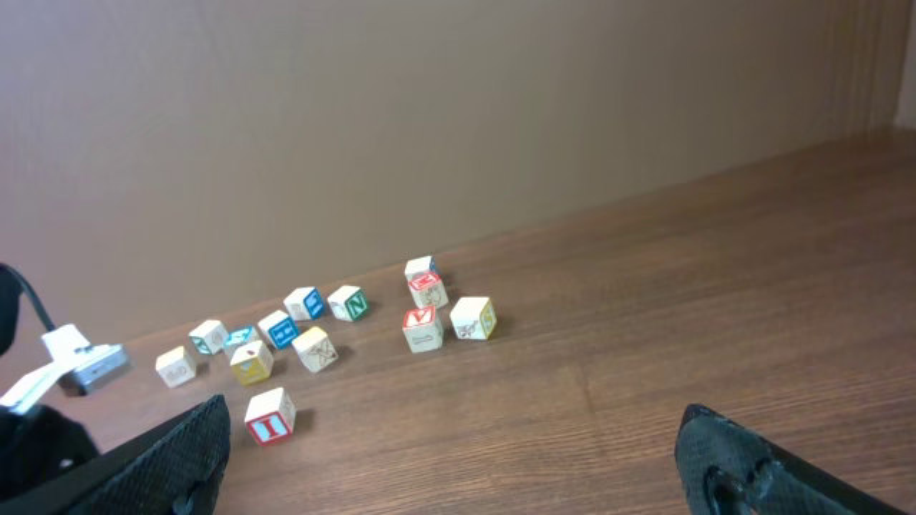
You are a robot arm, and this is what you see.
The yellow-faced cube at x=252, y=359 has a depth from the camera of 0.48 metres.
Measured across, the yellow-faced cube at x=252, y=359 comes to 0.04 metres.
